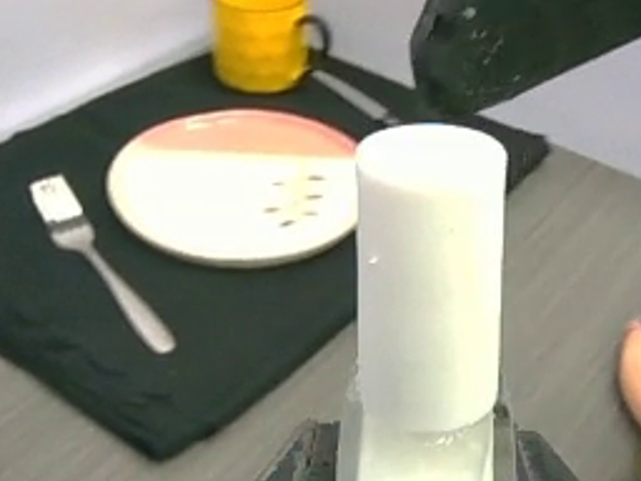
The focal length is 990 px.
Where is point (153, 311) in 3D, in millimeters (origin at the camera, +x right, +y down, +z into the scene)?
(-112, 50, 688)

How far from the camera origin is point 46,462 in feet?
1.945

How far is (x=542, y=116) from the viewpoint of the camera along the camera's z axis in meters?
0.925

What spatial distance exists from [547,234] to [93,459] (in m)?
0.396

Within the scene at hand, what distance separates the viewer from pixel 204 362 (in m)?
0.650

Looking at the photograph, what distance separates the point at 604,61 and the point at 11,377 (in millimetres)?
555

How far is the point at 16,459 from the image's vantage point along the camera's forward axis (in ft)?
1.951

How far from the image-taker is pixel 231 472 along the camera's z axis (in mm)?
588

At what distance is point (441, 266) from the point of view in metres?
0.101

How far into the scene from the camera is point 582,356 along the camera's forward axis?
0.674 meters

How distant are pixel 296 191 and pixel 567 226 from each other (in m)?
0.223

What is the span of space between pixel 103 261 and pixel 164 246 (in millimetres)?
43

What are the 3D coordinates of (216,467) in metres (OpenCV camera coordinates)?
(-0.061, 0.136, 0.592)

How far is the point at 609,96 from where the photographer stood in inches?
34.45

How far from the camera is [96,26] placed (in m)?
0.953

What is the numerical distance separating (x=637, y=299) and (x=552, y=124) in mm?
250

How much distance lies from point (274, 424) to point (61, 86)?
0.454m

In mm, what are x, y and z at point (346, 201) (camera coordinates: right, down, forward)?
(22, -30, 790)
